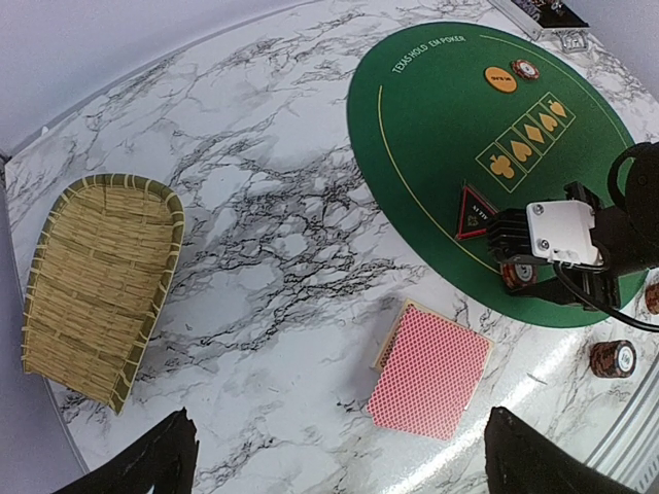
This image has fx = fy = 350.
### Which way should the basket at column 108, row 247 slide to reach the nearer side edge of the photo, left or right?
left

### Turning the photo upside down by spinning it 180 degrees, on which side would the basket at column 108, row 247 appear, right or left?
right

